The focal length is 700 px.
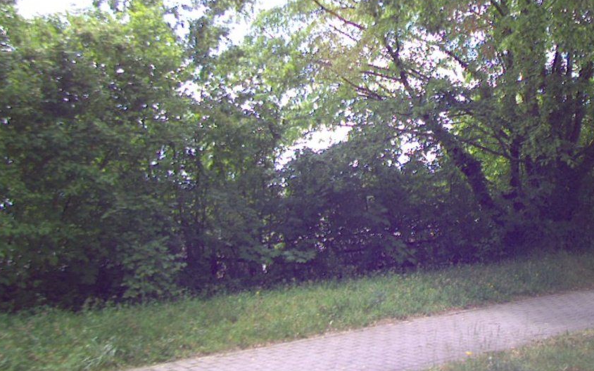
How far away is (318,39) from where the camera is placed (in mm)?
14635

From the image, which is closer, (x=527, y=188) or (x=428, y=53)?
(x=527, y=188)

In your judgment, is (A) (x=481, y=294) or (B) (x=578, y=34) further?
(A) (x=481, y=294)

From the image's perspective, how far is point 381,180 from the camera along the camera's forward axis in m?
13.9

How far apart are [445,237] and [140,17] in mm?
6781

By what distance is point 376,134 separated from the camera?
1187 centimetres

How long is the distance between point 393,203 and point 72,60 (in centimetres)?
696

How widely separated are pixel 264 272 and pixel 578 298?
19.1 feet

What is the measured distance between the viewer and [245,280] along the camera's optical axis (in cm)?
1132

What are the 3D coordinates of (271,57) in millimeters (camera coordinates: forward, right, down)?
(13812, -494, -2437)

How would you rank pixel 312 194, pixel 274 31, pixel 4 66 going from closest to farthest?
pixel 4 66, pixel 312 194, pixel 274 31

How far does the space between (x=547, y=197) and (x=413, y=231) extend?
283 cm

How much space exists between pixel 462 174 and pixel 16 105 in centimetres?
1085

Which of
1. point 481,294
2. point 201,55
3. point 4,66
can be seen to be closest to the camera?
point 4,66

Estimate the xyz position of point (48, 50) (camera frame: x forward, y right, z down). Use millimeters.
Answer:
(8160, -2826, -1490)

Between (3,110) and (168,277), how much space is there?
333 centimetres

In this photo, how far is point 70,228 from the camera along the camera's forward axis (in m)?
8.35

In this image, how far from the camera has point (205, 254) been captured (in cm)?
1177

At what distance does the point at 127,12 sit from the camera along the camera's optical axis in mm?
8652

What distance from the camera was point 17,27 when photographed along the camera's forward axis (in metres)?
7.75

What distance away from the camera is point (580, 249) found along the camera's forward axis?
12948mm

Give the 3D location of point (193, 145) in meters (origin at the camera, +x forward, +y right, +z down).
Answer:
(10.80, -1.56, -0.60)

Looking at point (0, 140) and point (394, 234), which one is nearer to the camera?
point (0, 140)
